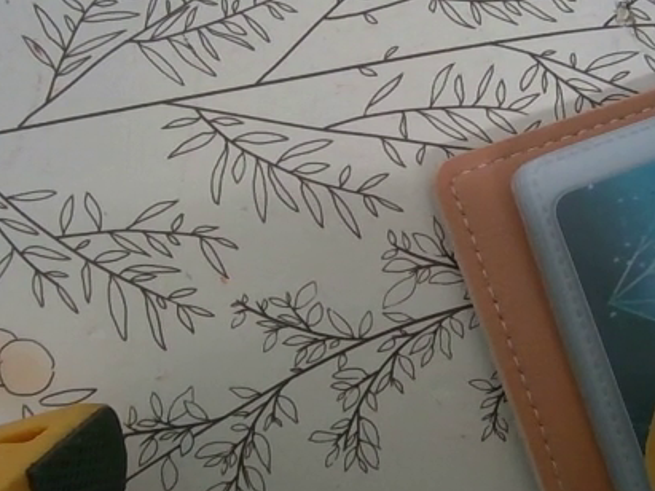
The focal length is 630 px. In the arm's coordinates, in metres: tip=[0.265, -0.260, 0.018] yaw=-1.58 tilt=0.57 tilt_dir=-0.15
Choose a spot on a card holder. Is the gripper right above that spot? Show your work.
Card holder: at (513, 306)
Spot straight below the gripper: (378, 417)
Error right in the image ≈ 0.023 m
Error up in the image ≈ 0.018 m
Image right, in the arm's axes = (cos(yaw), sin(yaw)) = (cos(-1.58), sin(-1.58)) = (-0.009, -1.000)
Image up, in the arm's axes = (-sin(yaw), cos(yaw)) = (1.000, -0.009)
Move = error right · image right + error up · image up = 0.023 · (-0.009, -1.000) + 0.018 · (1.000, -0.009) = (0.018, -0.023) m
New position = tip + move = (0.265, -0.260) + (0.018, -0.023) = (0.283, -0.283) m
Distance to move = √(0.018² + (-0.023)²) = 0.029 m
Lined up (within 0.02 m)? 0.029 ≥ 0.02, so no
